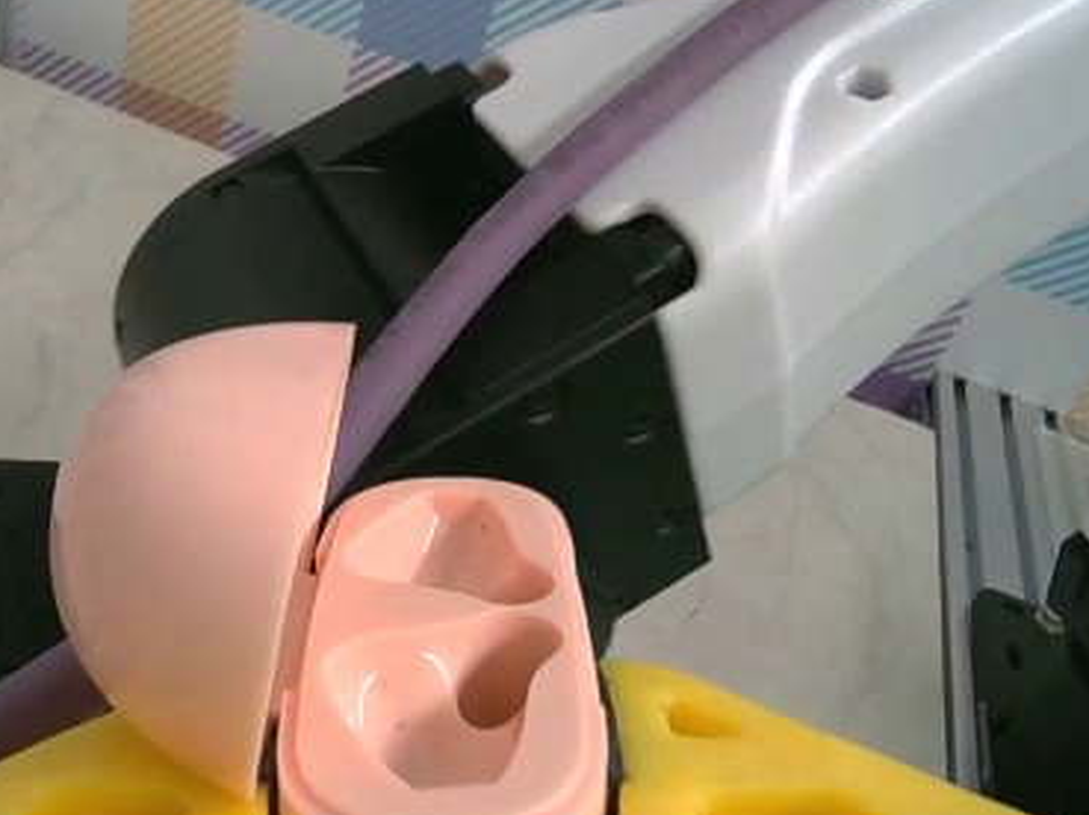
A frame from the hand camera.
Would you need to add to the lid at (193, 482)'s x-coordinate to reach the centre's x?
yes
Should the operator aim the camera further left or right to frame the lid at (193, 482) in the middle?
left
